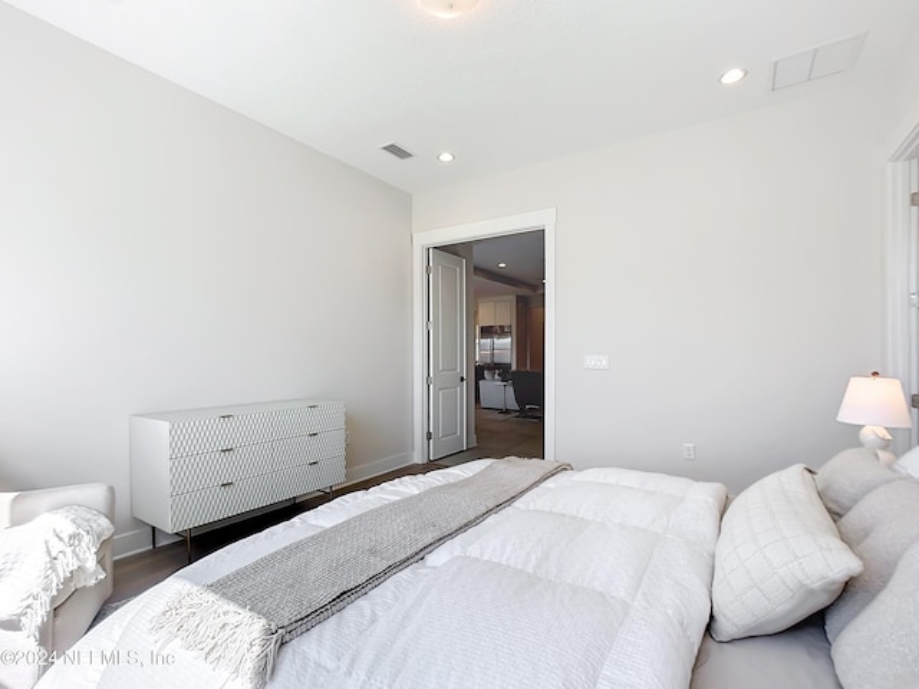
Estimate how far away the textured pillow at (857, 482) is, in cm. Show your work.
Edge pixels: (829, 512), (895, 469)
Real span ≈ 24.2 cm
Apparent span = √((895 − 829)² + (512 − 469)²) = 79 px
Focal length ≈ 460 px
Depth = focal length × real span ÷ apparent span = 460 × 24.2 ÷ 79 = 140.9 cm
